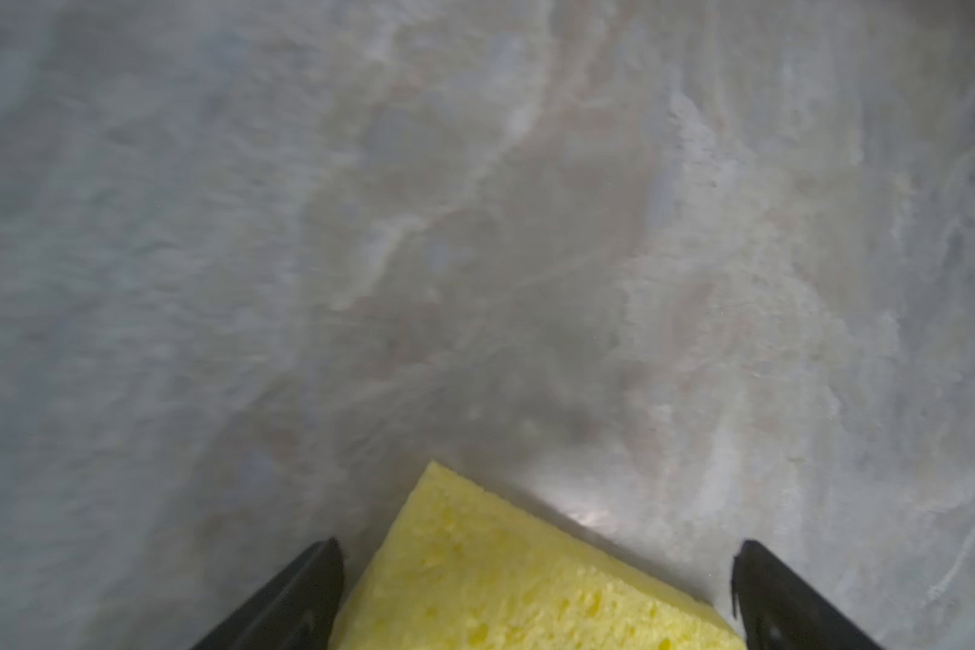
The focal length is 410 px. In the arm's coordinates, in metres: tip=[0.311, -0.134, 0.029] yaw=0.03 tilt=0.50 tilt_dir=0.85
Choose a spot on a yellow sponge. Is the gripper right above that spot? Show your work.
Yellow sponge: at (516, 607)
Going straight down, the gripper lands at: (522, 549)
Offset right in the picture ≈ -0.002 m
Offset up in the picture ≈ -0.012 m
Picture right, in the arm's axes = (cos(yaw), sin(yaw)) = (cos(0.03), sin(0.03)) = (1.000, 0.030)
Picture up, in the arm's axes = (-sin(yaw), cos(yaw)) = (-0.030, 1.000)
Move = offset right * picture right + offset up * picture up = -0.002 * (1.000, 0.030) + (-0.012) * (-0.030, 1.000) = (-0.002, -0.012) m
New position = tip + move = (0.311, -0.134) + (-0.002, -0.012) = (0.309, -0.146) m
Length of the move = sqrt((-0.002)^2 + (-0.012)^2) = 0.012 m
Lined up (within 0.02 m)? 0.012 < 0.02, so yes
